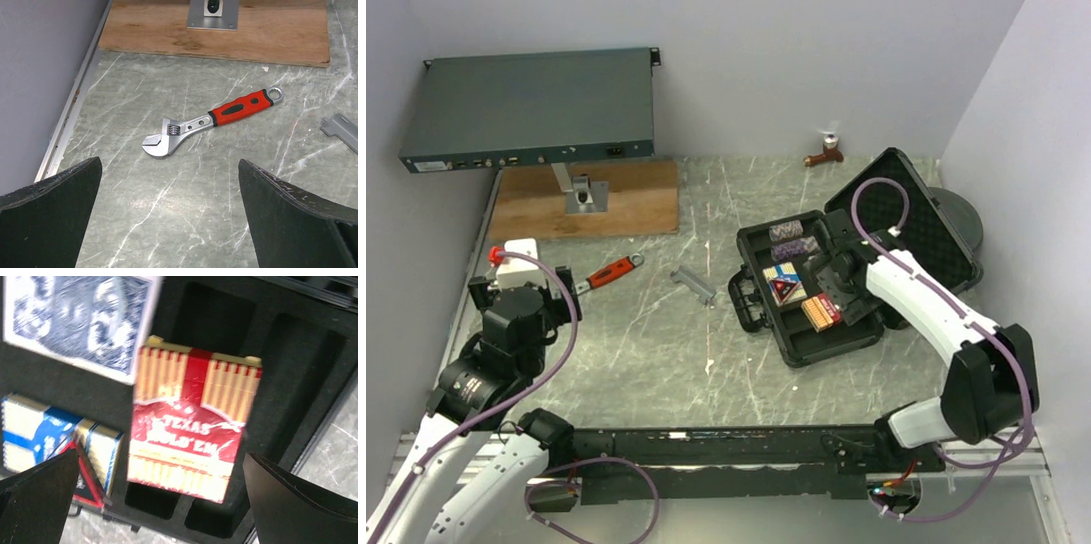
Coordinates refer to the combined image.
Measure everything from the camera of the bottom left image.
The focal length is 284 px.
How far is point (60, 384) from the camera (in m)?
0.19
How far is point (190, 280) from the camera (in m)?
0.15
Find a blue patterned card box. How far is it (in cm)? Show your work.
Location: (75, 315)
Edges: (4, 291), (148, 329)
Size in pixels = √((148 − 4)² + (329 − 291)²) = 149 px
Physical size ≈ 9.0 cm
Distance = focal length × physical size / size in pixels = 284 × 9.0 / 149 = 17.2 cm
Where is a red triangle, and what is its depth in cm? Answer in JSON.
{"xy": [84, 481], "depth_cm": 20.8}
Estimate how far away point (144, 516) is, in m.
0.24
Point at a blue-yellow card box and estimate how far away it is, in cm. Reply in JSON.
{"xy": [52, 439], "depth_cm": 20.6}
